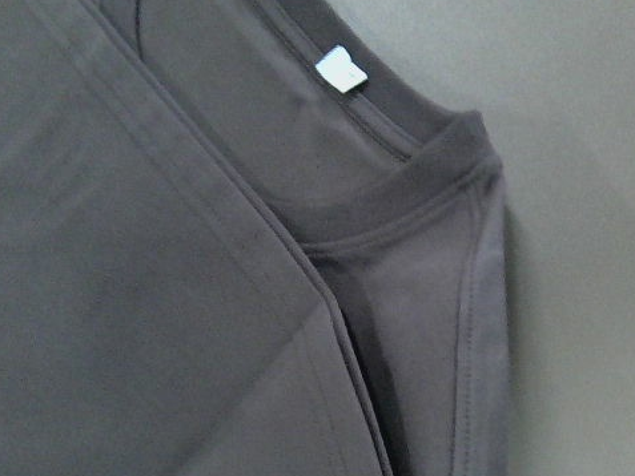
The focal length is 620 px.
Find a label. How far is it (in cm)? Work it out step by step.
Pixel: (338, 68)
Opposite edges: (327, 83), (353, 62)
Span in the image = √((353 - 327)² + (83 - 62)²) = 33 px
True span ≈ 1.3 cm
Depth = focal length × true span / span in the image = 620 × 1.3 / 33 = 24.4 cm
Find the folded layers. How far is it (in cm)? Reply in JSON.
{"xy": [144, 330], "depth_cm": 27.0}
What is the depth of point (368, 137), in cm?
23.5
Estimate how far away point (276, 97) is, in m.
0.255
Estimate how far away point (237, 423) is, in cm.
24.2
